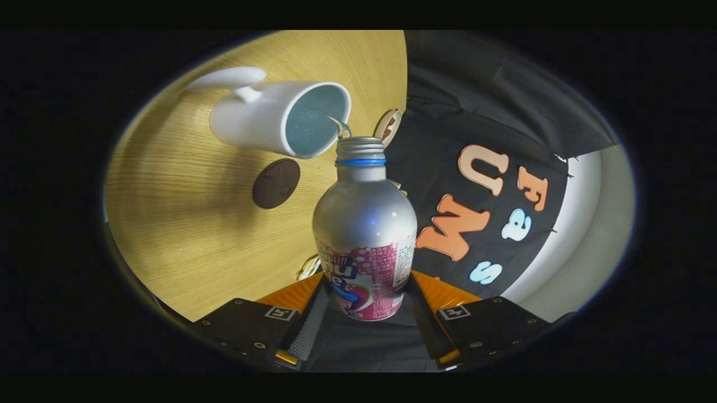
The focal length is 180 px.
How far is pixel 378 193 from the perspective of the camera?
98 millimetres

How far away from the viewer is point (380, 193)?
0.098 metres

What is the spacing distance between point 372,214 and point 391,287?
0.066m

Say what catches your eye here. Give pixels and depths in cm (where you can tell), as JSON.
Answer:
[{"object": "white mug", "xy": [269, 120]}, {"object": "aluminium juice bottle", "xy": [364, 235], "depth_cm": 9.2}]

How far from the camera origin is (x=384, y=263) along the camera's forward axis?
100 mm

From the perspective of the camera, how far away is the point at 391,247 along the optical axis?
9.7 centimetres

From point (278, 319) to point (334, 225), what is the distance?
0.067 metres

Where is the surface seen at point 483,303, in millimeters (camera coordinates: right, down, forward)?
(68, 64, 69)

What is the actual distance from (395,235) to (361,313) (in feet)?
0.290

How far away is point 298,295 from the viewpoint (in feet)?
0.321

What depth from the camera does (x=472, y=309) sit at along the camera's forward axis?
0.067 m

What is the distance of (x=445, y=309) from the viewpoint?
7.3 centimetres

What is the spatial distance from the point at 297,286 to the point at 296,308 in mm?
30

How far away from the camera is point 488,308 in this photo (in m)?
0.062

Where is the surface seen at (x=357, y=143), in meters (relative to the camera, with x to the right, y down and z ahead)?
(-0.003, -0.038, 0.094)
